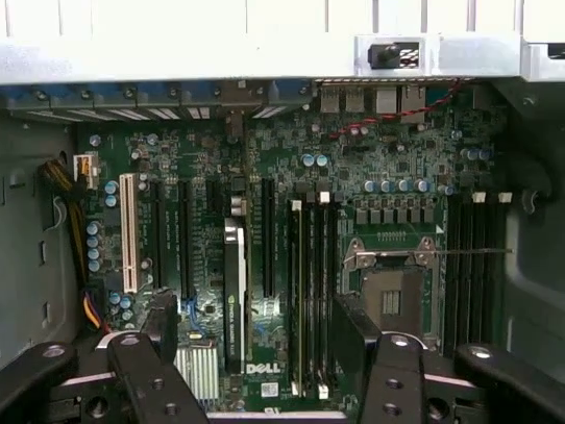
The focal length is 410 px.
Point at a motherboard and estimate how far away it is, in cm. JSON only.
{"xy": [362, 190], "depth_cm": 30.7}
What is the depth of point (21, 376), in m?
0.086
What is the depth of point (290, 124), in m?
0.303
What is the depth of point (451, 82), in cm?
27.3
